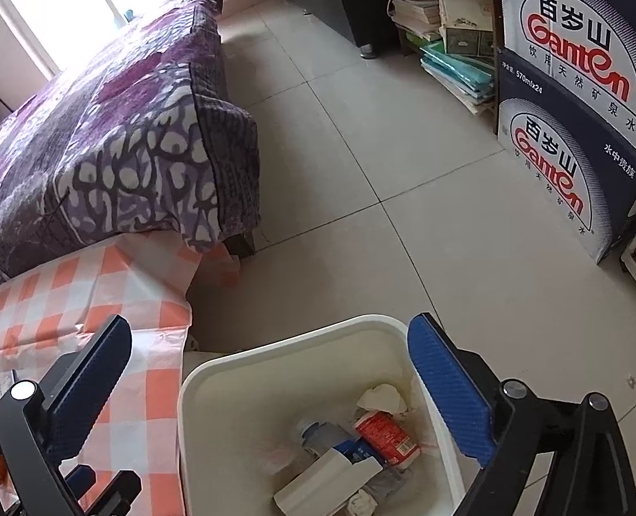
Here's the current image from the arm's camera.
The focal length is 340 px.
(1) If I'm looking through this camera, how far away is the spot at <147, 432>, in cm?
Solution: 27.9 cm
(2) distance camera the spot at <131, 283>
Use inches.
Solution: 16.3 in
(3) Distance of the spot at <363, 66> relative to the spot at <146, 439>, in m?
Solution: 1.134 m
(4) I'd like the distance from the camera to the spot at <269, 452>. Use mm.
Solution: 409 mm
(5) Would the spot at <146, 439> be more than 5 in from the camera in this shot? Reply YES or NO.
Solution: YES
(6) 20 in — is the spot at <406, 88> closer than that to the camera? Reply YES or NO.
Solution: NO
